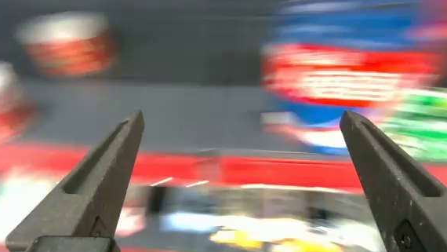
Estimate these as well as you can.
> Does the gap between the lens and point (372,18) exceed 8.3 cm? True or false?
true
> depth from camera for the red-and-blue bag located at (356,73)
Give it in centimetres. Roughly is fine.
23 cm
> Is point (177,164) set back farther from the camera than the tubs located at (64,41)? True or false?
false
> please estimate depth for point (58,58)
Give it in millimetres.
436 mm
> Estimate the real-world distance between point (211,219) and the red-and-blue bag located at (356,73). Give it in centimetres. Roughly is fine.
50 cm
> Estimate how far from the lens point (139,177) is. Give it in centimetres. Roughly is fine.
33 cm
